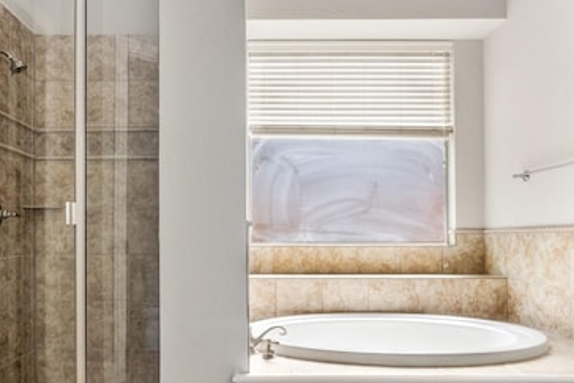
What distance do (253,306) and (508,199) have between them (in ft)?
4.89

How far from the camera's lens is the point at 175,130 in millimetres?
1963

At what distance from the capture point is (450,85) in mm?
3505

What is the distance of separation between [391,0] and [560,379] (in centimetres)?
212

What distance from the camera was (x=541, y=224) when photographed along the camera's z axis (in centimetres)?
290

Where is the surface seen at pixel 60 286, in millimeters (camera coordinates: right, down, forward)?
(-859, 359, 2150)

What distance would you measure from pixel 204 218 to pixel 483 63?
2.27m

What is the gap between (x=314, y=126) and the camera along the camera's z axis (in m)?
3.43

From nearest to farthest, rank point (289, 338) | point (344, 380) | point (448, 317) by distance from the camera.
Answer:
1. point (344, 380)
2. point (289, 338)
3. point (448, 317)

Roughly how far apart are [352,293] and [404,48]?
146cm

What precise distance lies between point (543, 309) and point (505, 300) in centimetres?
33

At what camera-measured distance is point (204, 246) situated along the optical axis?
6.38ft

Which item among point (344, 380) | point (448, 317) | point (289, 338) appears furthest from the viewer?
point (448, 317)

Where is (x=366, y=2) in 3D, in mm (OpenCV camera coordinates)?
(422, -1008, 3231)

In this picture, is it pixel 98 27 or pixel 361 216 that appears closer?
pixel 98 27

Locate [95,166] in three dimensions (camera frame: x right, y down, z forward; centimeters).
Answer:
(-72, -9, 217)

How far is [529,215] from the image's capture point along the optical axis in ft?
9.85

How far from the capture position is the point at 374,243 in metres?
3.36

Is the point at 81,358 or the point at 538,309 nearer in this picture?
the point at 81,358

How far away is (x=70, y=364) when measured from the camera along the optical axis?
2116 mm

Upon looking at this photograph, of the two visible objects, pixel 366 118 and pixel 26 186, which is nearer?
pixel 26 186

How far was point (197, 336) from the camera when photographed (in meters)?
1.92

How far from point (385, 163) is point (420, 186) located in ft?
0.81
